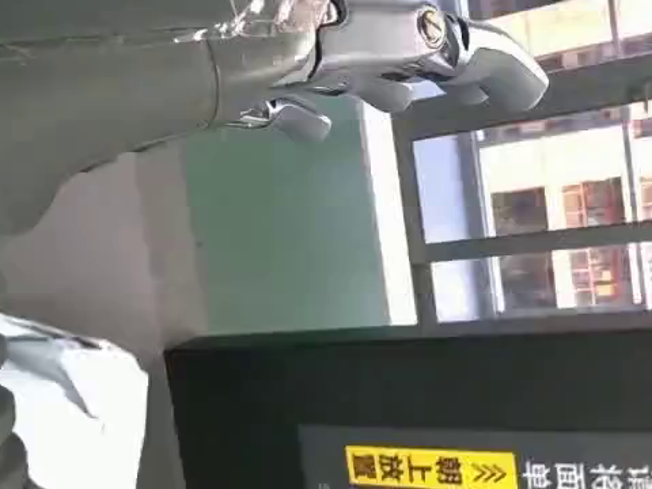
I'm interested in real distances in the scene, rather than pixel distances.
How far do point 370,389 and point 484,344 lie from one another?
0.061 metres

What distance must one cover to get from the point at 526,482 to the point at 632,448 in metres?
0.046

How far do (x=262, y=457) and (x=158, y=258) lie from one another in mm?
124

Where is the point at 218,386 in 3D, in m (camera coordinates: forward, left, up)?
(0.319, 0.056, -0.076)

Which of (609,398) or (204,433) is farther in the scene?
(204,433)

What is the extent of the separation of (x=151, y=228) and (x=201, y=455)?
0.128m

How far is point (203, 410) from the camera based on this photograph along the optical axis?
326 millimetres

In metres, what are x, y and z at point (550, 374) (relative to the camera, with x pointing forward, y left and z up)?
(0.224, -0.091, -0.052)

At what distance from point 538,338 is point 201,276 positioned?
0.713 feet

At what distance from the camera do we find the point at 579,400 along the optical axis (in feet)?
0.718

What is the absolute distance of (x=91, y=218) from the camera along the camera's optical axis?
0.305 meters

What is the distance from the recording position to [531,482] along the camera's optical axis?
0.230 metres

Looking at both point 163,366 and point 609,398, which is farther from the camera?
point 163,366

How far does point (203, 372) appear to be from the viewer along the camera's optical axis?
0.324m

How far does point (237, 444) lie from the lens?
0.314m

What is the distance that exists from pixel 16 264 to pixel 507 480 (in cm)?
22.9

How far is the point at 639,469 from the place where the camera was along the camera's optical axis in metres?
0.208

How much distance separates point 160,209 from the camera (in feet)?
1.139

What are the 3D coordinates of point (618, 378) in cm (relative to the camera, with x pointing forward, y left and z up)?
(21.1, -11.3, -5.2)

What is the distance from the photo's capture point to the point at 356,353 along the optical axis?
0.893 feet
